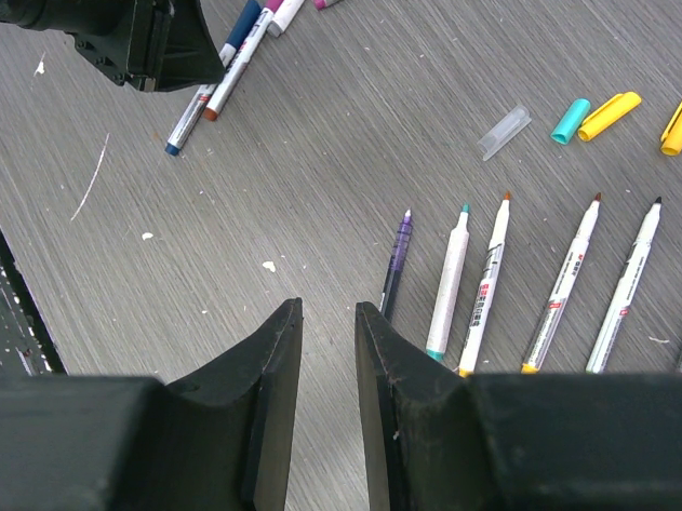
Guess how far the spot at pixel x=426, y=281 is from the lens. I need it in cm.
30.6 cm

How far is the spot at pixel x=349, y=108 from where the picture was taken (cm)?
32.7 cm

Say how far the spot at pixel x=549, y=283 is from the spot at pixel x=640, y=90. I need it in cm.
15.0 cm

Could you work out the distance between the spot at pixel x=567, y=37 and the spot at pixel x=375, y=107 (cm)?
14.7 cm

What is the distance between the camera and the spot at pixel x=469, y=212 (cm)?
30.7 cm

How far back from the lens is the spot at pixel x=567, y=37 (cm)?
30.9 cm

